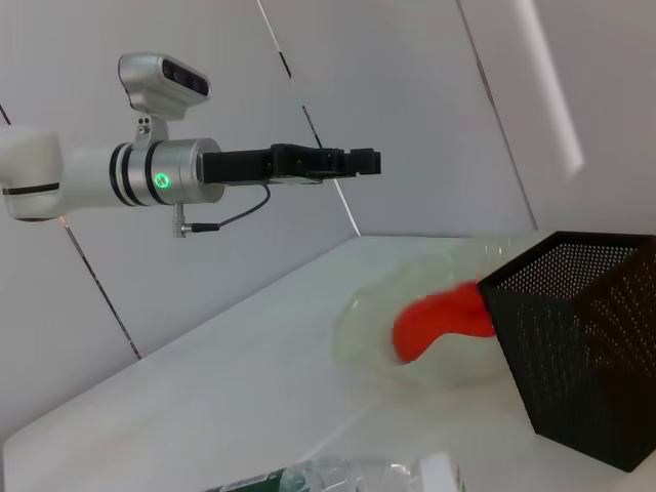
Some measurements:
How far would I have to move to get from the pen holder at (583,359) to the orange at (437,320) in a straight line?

20.1 cm

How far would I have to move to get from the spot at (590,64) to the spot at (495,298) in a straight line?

31.2 cm

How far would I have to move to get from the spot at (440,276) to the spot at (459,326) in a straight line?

11.6 cm

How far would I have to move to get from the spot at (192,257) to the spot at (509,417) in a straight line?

64.2 cm

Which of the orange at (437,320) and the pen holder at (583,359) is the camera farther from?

the orange

